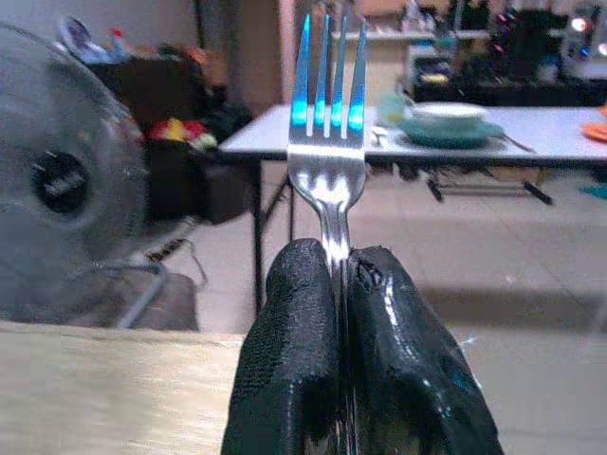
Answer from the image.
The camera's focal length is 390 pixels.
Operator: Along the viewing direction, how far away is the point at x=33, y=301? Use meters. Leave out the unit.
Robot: 0.559
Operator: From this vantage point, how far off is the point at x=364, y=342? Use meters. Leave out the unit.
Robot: 0.067
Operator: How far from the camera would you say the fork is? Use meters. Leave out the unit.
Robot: 0.129
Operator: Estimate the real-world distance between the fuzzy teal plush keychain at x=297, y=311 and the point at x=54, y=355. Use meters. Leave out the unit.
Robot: Not visible
